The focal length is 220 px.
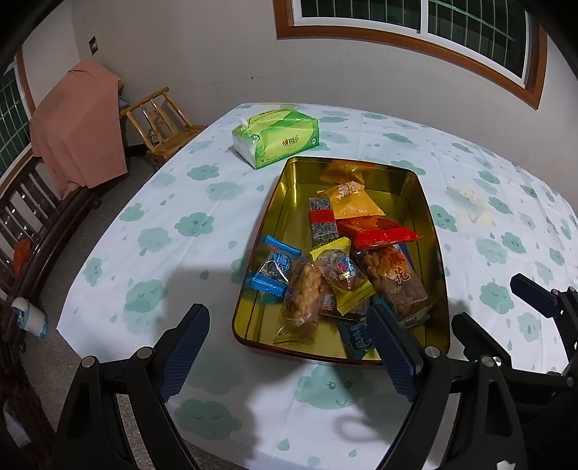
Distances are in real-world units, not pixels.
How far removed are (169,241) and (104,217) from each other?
5.599ft

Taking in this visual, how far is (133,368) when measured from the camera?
0.06 meters

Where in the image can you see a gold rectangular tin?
[289,188]

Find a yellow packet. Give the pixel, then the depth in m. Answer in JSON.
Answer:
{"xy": [341, 275], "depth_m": 0.175}

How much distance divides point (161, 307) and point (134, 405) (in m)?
0.20

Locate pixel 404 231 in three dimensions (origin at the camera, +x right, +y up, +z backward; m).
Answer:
(0.109, 0.014, -0.187)

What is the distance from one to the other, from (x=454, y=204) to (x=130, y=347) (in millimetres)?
493

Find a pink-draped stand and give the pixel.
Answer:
[78,123]

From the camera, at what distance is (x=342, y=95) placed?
3.228 ft

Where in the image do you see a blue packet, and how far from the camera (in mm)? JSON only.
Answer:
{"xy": [276, 266], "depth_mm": 211}

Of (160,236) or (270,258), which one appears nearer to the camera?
(270,258)

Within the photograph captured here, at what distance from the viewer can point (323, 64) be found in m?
0.87

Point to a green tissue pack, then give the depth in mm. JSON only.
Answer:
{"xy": [276, 137], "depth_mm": 334}

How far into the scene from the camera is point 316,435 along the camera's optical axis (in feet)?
0.45

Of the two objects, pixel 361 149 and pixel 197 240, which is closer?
pixel 197 240

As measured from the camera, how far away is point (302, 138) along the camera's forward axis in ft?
1.15

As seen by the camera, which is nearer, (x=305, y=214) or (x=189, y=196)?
(x=305, y=214)

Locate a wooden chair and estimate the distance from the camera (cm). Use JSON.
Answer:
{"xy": [163, 127], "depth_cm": 127.7}

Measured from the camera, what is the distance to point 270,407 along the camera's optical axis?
157 mm

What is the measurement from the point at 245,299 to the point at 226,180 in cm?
23.4

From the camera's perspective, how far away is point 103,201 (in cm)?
146.5

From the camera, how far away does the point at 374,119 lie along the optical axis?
46.7 centimetres

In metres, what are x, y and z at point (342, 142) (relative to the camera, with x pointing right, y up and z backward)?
(0.106, 0.199, -0.391)
